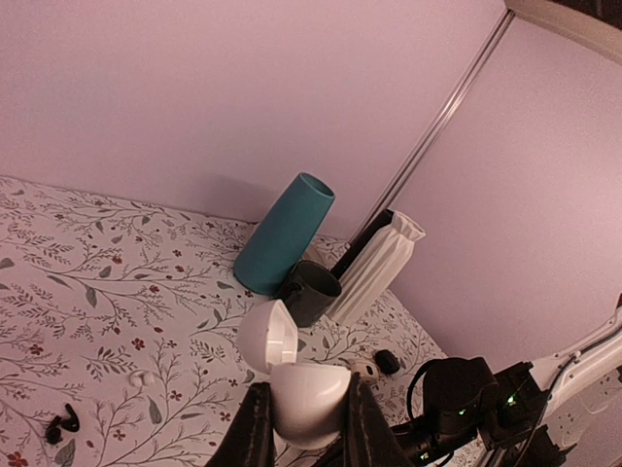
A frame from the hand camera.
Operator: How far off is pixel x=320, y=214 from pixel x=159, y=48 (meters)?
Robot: about 0.380 meters
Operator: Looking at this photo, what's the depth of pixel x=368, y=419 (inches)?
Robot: about 2.8 inches
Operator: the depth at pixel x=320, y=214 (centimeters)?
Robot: about 52.0 centimeters
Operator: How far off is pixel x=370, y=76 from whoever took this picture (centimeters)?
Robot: about 70.2 centimeters
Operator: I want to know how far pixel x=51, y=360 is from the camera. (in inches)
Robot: about 10.2 inches
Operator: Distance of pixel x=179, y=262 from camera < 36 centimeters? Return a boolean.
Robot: false
